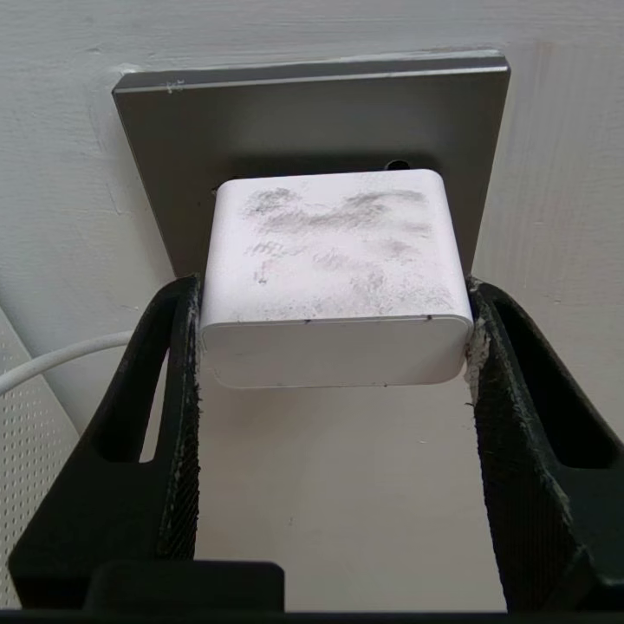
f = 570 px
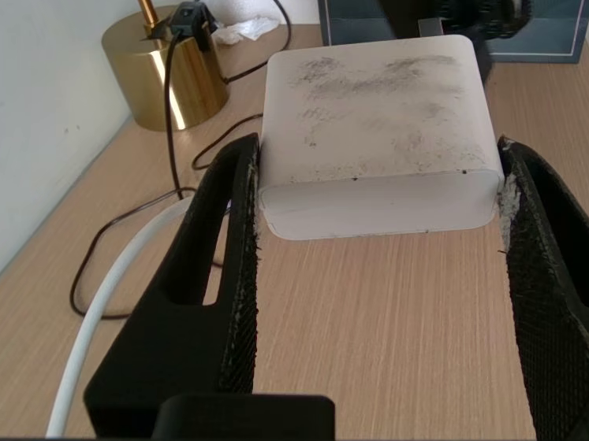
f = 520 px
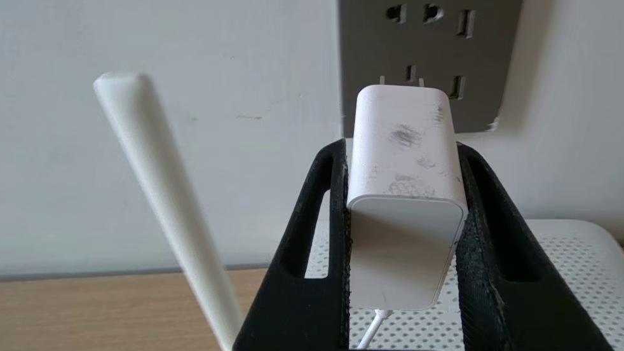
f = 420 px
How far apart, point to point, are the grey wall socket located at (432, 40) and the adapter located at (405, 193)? Roughly 12.3 cm.
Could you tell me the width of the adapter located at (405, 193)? Approximately 2.7 cm.
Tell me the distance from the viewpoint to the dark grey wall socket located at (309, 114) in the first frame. It's 12.7 cm away.
